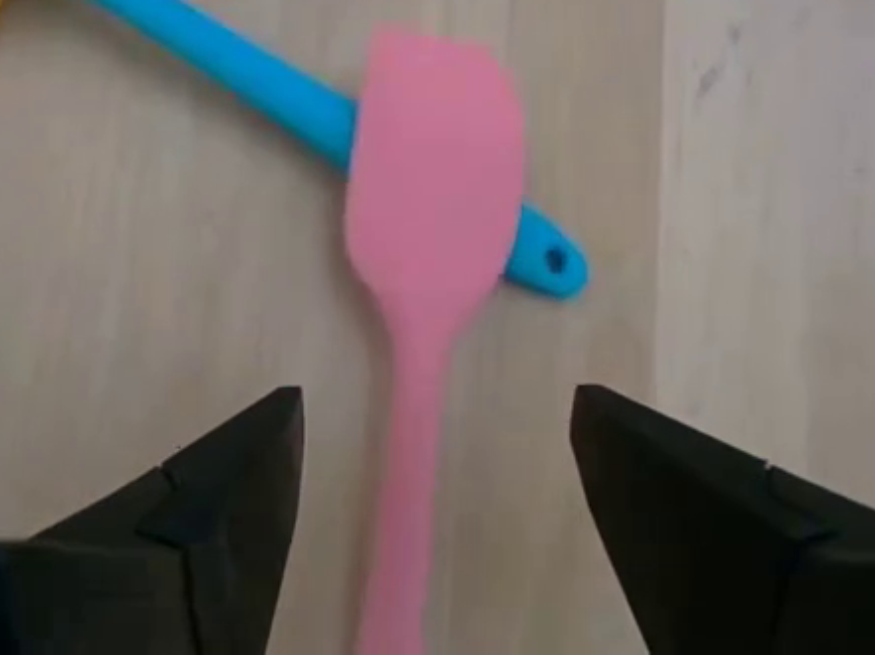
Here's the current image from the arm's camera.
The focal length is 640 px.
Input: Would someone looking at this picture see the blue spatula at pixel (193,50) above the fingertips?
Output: Yes.
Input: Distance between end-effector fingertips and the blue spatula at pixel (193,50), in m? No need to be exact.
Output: That's about 0.09 m.
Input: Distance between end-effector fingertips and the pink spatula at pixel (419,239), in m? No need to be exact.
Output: That's about 0.04 m.
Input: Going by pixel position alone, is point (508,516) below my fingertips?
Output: Yes.
